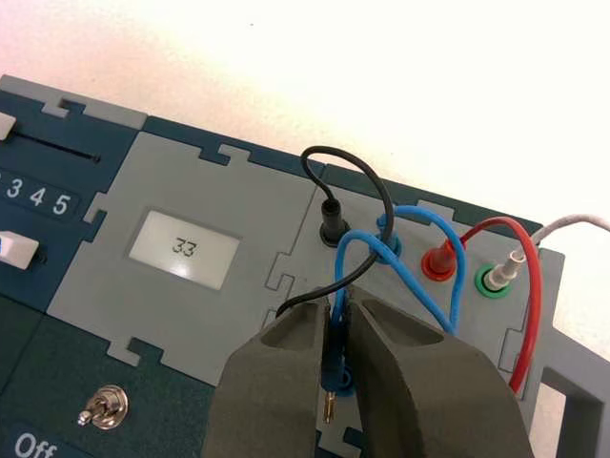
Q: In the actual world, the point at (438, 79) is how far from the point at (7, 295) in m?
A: 0.304 m
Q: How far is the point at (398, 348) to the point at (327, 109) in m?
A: 0.249 m
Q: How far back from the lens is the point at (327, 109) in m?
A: 0.308 m
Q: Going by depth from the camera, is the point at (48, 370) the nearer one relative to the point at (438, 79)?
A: yes
